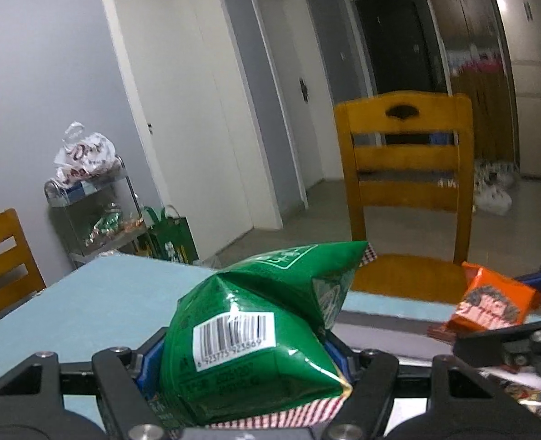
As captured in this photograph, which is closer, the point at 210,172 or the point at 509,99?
the point at 210,172

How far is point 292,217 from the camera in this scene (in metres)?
2.696

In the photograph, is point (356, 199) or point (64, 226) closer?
point (356, 199)

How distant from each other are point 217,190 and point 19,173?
130.4cm

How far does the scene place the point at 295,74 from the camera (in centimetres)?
305.0

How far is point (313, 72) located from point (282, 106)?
0.893 meters

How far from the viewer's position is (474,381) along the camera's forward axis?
72mm

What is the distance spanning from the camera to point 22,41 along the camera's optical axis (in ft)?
3.440

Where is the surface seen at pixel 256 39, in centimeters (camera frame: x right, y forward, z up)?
(-8.2, 226.8, 135.4)

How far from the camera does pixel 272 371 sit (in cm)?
9.2

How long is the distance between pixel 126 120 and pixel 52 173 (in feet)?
1.552

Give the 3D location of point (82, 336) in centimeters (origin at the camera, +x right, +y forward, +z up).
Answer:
(-23.0, 35.0, -14.1)

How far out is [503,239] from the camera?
1711 millimetres

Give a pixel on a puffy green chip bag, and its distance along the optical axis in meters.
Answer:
(252, 337), 0.098 meters

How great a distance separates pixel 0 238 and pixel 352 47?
3.852 meters

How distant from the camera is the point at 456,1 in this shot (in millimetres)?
2478

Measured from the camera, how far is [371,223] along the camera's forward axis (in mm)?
2329
